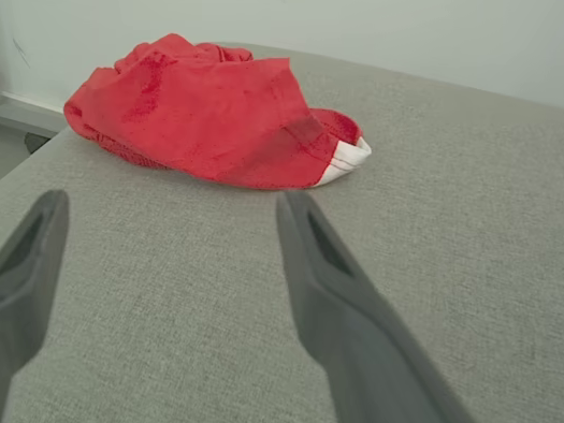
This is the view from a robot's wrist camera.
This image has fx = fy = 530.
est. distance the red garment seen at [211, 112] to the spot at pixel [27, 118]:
66.8cm
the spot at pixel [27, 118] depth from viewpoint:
85.4cm
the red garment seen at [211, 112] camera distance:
33.0cm
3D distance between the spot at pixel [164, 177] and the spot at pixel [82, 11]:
55.8cm
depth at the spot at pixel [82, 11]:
75.9cm
